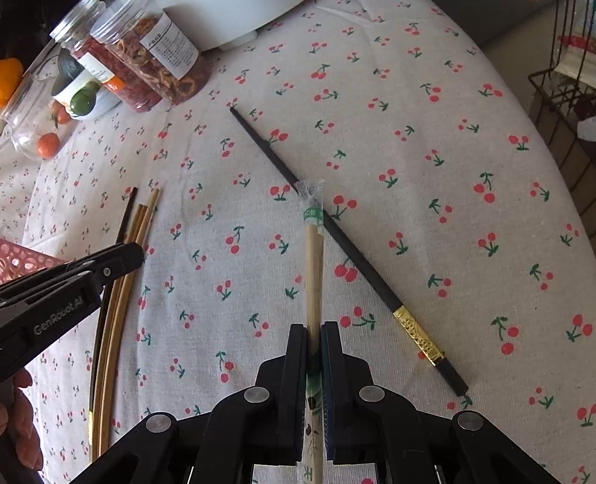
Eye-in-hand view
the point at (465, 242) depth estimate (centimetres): 14.2
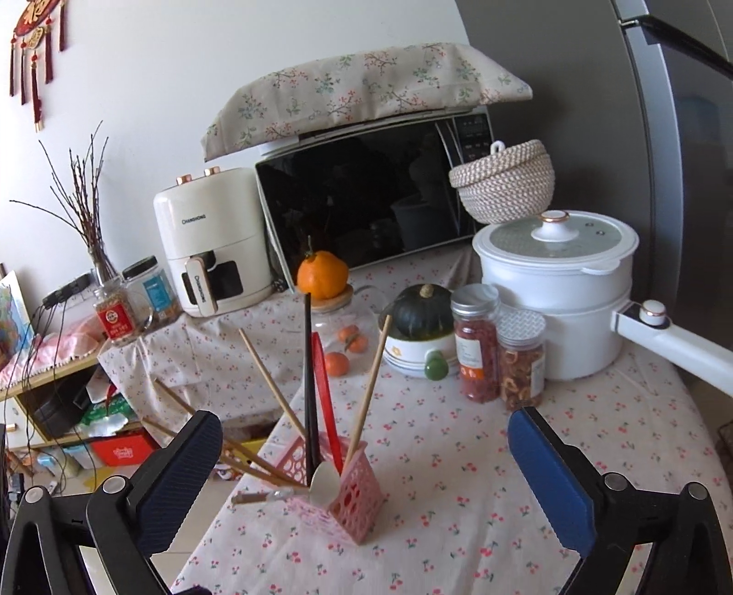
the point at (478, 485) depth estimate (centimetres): 31.2
